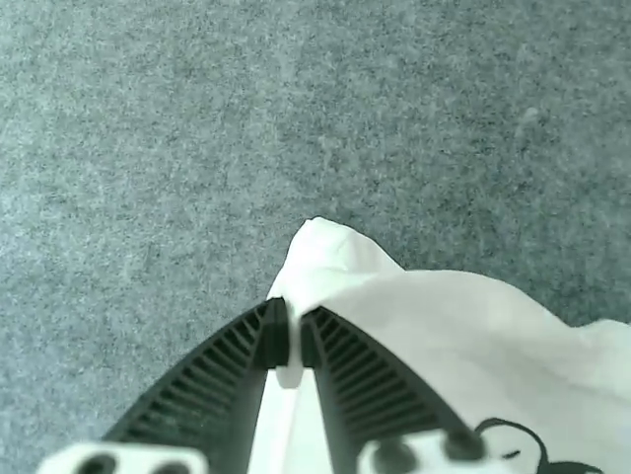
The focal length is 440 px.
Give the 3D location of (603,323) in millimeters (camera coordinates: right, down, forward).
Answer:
(127, 37, 196)

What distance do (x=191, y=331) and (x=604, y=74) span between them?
239mm

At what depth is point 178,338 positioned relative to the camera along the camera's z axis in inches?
8.36

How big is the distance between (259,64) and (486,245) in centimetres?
14.5

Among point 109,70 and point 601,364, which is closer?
point 601,364

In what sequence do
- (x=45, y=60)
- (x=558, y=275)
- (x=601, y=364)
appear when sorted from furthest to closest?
1. (x=45, y=60)
2. (x=558, y=275)
3. (x=601, y=364)

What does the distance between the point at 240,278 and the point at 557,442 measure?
154 millimetres

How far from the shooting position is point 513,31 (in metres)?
0.227

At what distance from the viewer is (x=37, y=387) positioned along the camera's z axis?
21.2 cm

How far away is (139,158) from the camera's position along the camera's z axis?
0.226 meters

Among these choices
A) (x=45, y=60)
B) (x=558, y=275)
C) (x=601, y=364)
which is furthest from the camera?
(x=45, y=60)

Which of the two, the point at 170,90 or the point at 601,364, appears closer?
the point at 601,364

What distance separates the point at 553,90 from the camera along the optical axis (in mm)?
222

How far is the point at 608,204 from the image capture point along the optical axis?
213 millimetres

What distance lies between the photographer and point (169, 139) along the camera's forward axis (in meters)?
0.226

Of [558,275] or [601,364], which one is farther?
[558,275]

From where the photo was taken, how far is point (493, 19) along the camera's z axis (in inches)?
8.98

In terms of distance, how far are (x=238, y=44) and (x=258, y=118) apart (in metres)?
0.042

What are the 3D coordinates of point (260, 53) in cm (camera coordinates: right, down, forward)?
(-2.7, -9.5, 23.1)

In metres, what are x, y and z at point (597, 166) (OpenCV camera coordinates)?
(0.137, -0.035, 0.216)

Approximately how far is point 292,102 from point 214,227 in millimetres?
75

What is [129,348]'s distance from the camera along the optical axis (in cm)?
21.3

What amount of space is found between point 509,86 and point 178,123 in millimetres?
167
